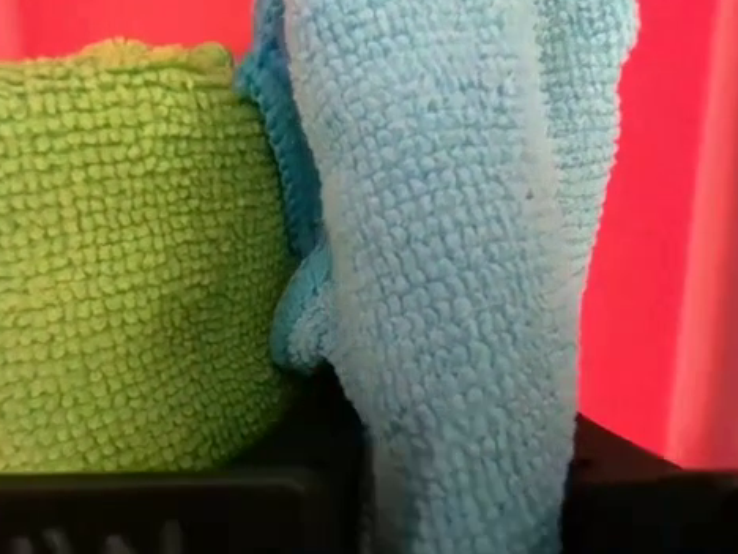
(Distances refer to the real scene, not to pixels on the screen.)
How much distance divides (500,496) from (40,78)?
80mm

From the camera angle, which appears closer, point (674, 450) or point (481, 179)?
point (481, 179)

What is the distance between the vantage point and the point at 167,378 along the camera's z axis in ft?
0.253

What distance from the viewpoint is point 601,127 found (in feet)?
0.264

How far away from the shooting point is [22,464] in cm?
7.0

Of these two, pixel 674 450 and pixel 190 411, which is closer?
pixel 190 411

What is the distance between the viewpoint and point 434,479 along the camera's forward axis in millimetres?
65

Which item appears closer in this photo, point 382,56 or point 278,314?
point 382,56

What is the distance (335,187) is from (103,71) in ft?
0.114

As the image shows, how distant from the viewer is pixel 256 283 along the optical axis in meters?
0.084

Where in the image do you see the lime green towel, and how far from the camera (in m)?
[71, 277], 0.068 m

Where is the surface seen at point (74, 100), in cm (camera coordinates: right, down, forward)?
(-3.8, -2.3, 6.6)

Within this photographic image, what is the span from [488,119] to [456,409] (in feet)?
0.120

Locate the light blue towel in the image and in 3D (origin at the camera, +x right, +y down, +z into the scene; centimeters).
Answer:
[464, 277], at (1.2, 0.0, 6.4)

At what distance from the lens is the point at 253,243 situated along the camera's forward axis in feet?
0.271

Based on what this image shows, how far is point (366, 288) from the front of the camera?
66 millimetres

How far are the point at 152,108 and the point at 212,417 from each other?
4.8cm

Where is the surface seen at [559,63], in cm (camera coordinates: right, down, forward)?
(2.8, -3.2, 7.7)

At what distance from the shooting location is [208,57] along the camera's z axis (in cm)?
7.4
